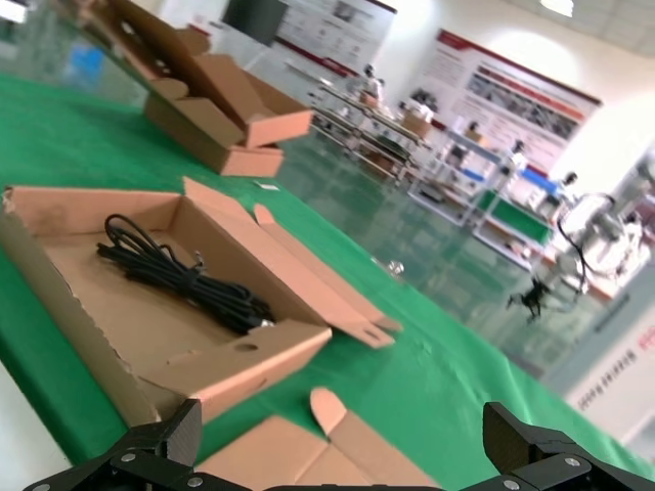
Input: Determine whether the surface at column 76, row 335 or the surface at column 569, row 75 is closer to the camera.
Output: the surface at column 76, row 335
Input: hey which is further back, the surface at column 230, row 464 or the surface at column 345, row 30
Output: the surface at column 345, row 30
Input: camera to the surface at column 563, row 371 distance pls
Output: 1.38 m
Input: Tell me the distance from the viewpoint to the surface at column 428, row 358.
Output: 0.49 m
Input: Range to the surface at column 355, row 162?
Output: 3.90 m
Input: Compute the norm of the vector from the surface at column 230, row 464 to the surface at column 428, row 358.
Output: 0.32 m
